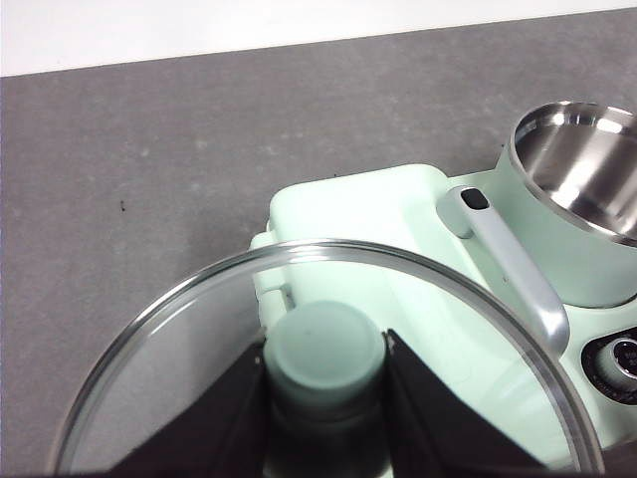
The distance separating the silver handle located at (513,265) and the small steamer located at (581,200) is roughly 188 millimeters.
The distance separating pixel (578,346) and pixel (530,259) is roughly 96 millimeters.
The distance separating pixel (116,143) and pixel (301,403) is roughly 520 millimeters.
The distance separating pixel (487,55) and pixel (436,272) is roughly 648 millimeters.
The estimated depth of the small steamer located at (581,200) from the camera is 441 millimeters.
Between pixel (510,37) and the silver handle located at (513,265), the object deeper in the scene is pixel (510,37).
